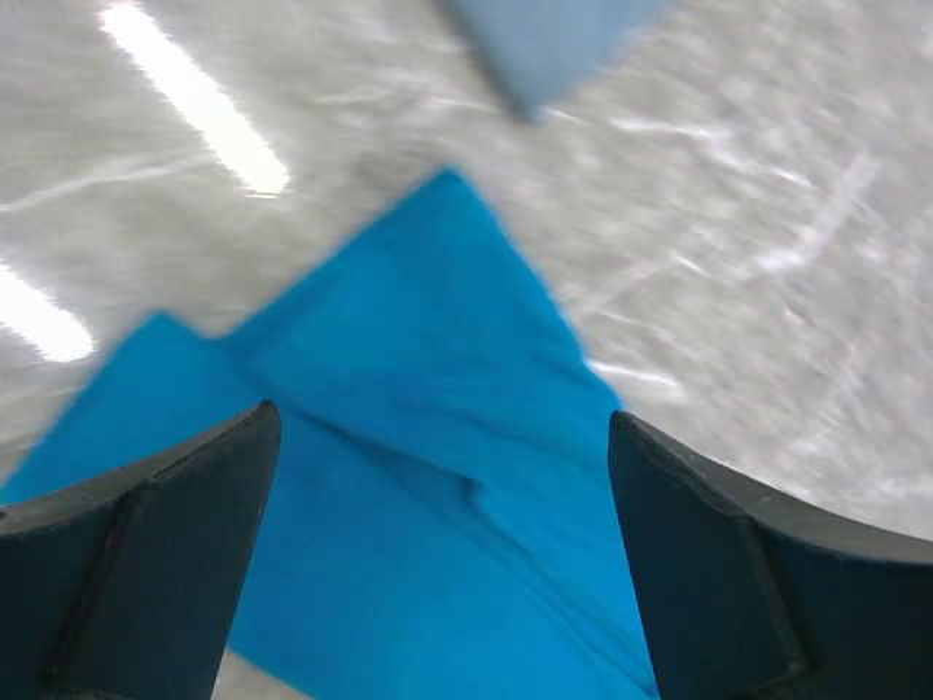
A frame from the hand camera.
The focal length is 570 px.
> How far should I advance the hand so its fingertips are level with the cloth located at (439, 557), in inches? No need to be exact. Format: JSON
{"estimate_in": 1}
